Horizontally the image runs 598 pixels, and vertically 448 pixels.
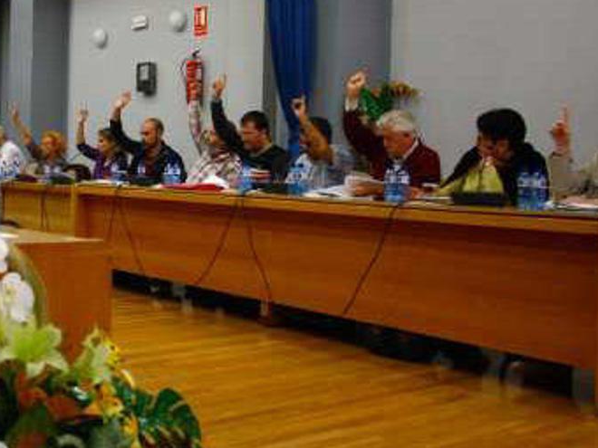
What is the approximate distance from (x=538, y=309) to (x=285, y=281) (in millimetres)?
1230

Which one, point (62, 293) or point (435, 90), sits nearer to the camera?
point (62, 293)

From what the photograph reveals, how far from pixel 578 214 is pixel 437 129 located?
2606 mm

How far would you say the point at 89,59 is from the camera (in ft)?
27.4

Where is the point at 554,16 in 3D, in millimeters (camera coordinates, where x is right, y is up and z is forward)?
(1295, 1054, 4712)

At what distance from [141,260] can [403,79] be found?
1.96 metres

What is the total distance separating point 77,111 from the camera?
8609 mm

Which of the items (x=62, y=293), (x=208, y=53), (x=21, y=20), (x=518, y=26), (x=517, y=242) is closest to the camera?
(x=62, y=293)

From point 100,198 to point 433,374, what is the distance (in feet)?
8.26

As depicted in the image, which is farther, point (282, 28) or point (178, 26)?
point (178, 26)

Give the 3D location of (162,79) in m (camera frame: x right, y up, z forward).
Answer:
(-1.09, 1.16, 7.33)

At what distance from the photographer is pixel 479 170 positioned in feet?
11.8

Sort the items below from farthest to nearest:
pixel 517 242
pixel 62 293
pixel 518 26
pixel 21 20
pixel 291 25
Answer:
1. pixel 21 20
2. pixel 291 25
3. pixel 518 26
4. pixel 517 242
5. pixel 62 293

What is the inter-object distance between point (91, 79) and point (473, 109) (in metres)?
4.35

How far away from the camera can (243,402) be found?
266 centimetres

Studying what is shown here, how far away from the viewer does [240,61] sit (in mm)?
6457

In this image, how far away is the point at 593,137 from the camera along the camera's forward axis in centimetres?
454

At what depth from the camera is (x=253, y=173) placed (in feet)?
14.5

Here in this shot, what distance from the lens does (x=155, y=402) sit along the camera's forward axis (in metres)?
1.38

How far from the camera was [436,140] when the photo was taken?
5301 millimetres

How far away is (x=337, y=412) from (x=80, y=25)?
6.72 meters

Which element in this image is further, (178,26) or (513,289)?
(178,26)

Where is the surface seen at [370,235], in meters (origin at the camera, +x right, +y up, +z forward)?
(0.27, -0.04, 3.47)
